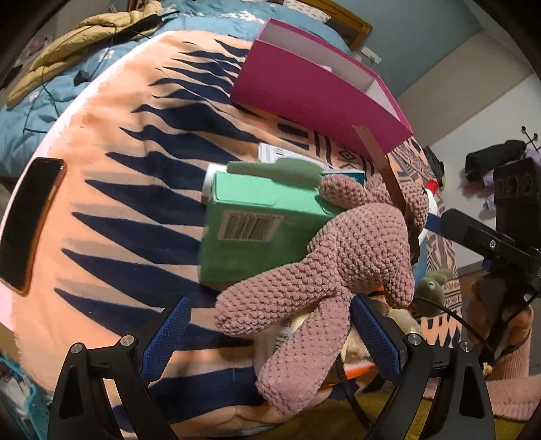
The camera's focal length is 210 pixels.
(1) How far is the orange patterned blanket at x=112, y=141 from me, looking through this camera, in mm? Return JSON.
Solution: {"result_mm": 163}
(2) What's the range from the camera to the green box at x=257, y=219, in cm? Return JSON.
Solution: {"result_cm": 12.1}
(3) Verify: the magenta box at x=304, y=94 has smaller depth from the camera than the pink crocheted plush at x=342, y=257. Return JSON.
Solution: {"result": false}
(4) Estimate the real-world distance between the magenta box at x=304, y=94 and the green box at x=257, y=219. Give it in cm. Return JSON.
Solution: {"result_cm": 23.1}
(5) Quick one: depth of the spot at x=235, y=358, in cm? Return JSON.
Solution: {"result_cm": 16.1}
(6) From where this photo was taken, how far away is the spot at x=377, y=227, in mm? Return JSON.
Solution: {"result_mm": 107}
